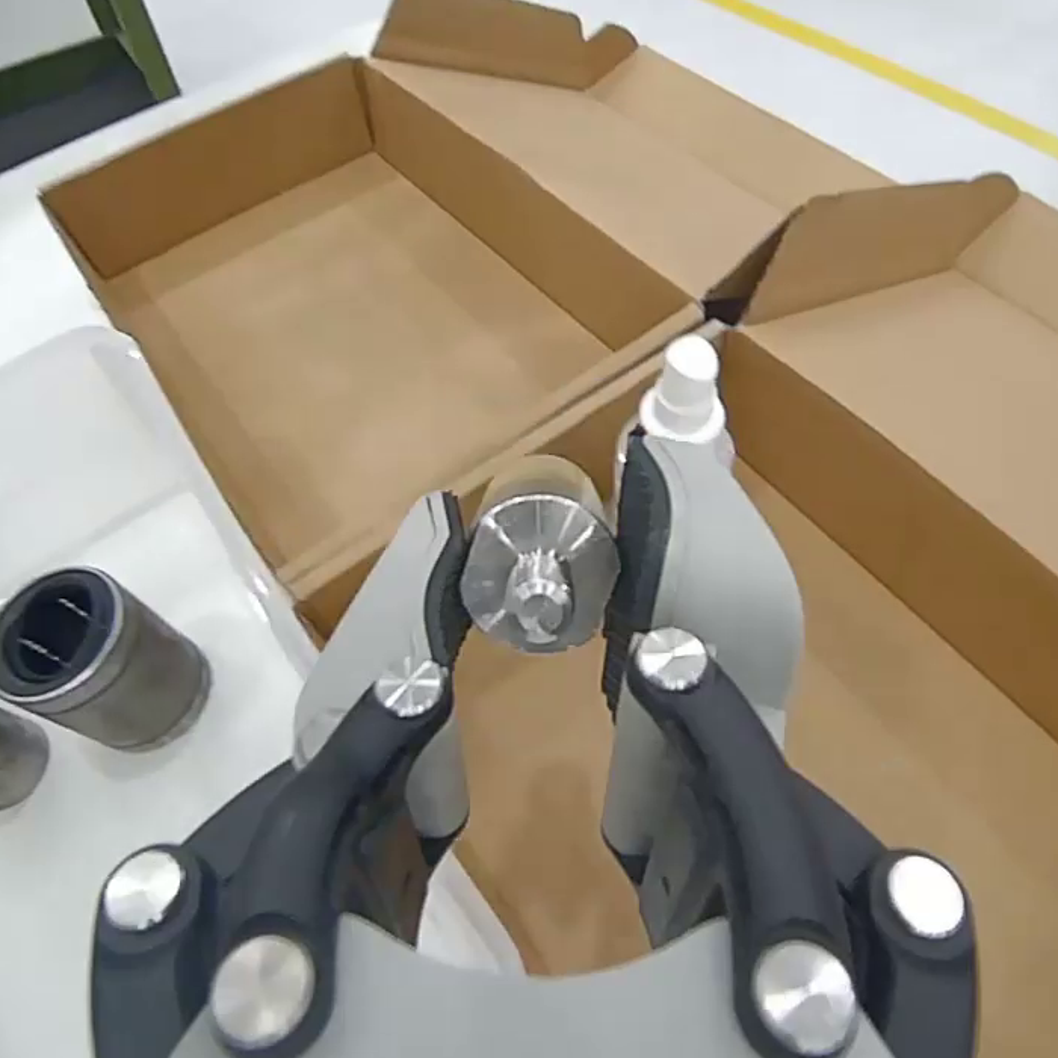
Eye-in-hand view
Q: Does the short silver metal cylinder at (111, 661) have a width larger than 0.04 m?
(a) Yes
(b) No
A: a
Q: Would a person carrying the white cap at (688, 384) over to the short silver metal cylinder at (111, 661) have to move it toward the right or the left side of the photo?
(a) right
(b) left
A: b
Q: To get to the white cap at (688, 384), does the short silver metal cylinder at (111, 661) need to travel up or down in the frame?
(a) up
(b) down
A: a
